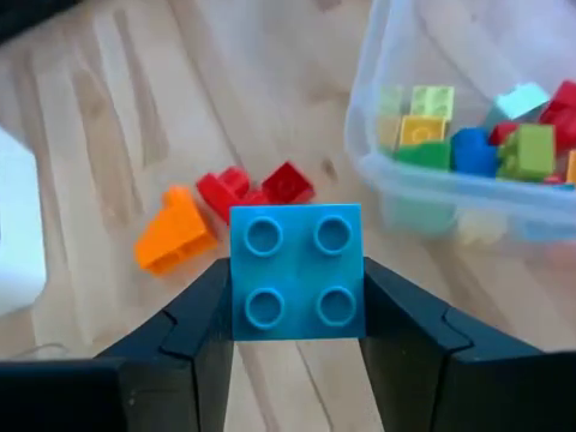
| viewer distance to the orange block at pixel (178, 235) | 31.7 cm |
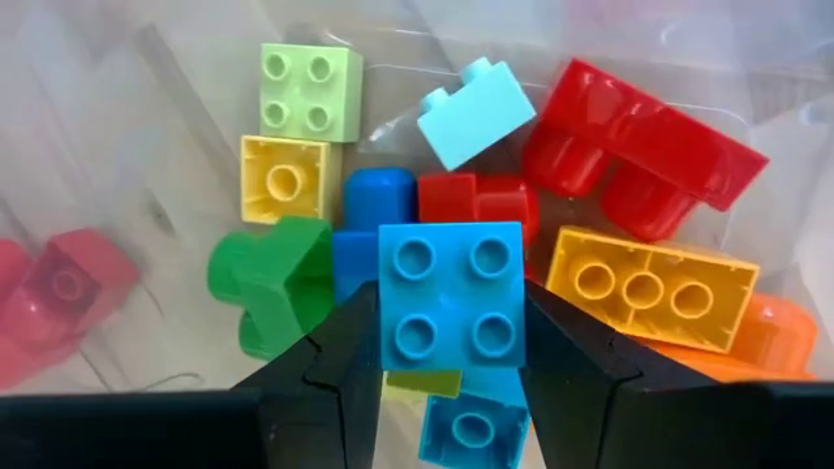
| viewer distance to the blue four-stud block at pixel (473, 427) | 13.4 cm |
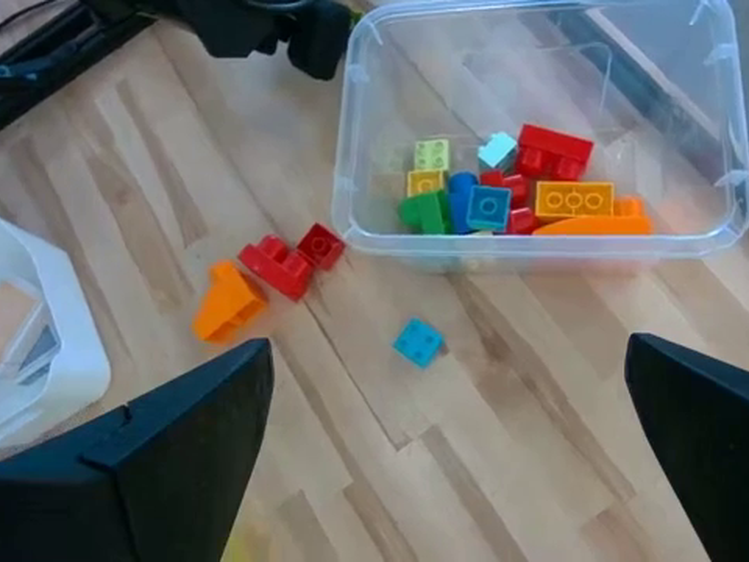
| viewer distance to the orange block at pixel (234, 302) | 46.0 cm |
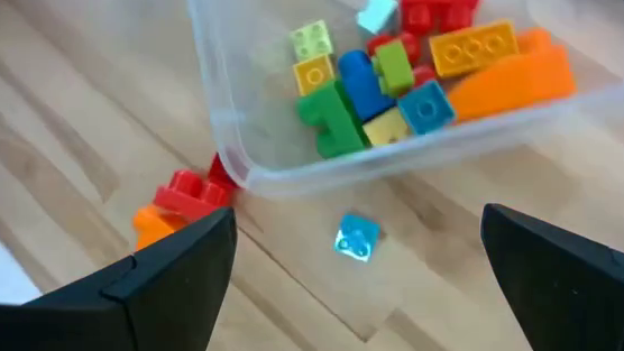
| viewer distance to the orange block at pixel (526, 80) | 27.5 cm |
